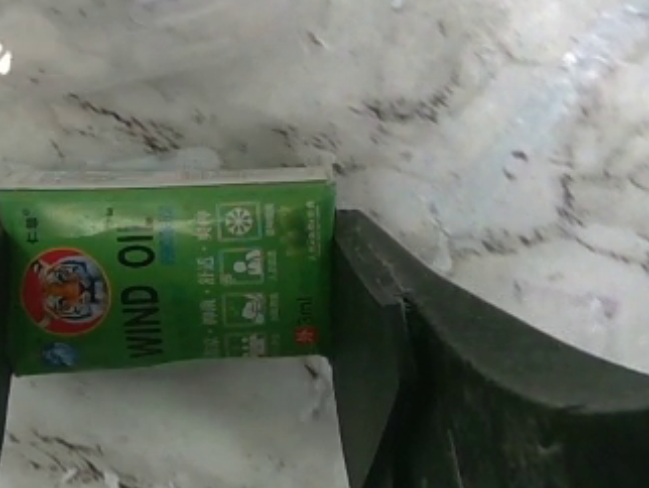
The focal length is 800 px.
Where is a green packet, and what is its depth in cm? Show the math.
Position in the image: (138, 269)
Endpoints: (163, 173), (176, 360)
Size in pixels = √((176 − 163)² + (360 − 173)²) = 187 px
True size ≈ 3.1 cm
Depth = focal length × true size ÷ size in pixels = 800 × 3.1 ÷ 187 = 13.3 cm
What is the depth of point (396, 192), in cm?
15.7
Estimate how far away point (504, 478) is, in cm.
5.6
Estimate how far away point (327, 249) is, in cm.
12.8
